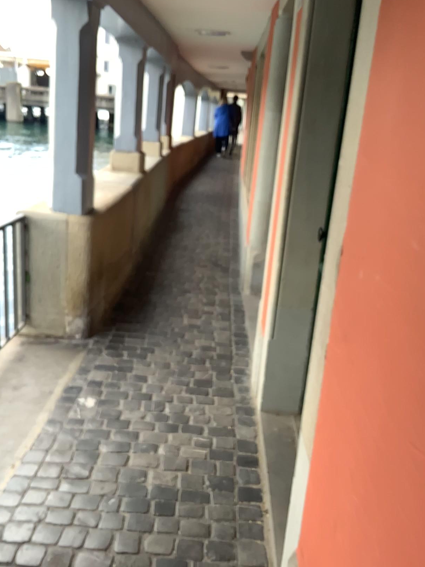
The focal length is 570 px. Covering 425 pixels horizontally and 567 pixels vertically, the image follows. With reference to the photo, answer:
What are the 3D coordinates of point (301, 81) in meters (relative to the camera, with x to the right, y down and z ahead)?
(0.36, -0.81, 2.28)

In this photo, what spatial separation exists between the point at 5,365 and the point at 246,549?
5.59ft

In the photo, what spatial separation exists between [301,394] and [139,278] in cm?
238

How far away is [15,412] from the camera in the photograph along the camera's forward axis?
254 centimetres

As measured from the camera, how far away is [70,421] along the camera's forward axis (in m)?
2.50

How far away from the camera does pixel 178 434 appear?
8.06ft

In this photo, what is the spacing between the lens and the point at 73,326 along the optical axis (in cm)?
335

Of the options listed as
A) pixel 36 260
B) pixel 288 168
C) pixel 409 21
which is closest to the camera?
pixel 409 21

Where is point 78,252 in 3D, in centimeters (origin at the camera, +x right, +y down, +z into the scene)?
(-76, -18, 320)

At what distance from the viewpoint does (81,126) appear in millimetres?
3041

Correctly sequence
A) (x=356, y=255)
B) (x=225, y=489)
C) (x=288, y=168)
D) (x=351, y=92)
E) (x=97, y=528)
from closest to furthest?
1. (x=356, y=255)
2. (x=351, y=92)
3. (x=97, y=528)
4. (x=225, y=489)
5. (x=288, y=168)

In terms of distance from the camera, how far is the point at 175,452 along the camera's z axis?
2.32 meters

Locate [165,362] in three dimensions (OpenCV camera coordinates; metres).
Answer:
(-0.26, 0.44, 3.13)

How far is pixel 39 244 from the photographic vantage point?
319cm

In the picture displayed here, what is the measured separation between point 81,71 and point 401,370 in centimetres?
267

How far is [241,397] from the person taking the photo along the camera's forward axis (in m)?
2.82

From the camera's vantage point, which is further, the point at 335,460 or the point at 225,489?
the point at 225,489

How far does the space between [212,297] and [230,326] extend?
1.80 feet

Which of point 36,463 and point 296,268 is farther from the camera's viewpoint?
point 296,268

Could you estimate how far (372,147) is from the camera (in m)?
1.01

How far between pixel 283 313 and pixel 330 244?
43.9 inches

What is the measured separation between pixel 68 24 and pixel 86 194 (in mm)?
891

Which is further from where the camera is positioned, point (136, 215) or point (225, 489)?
point (136, 215)
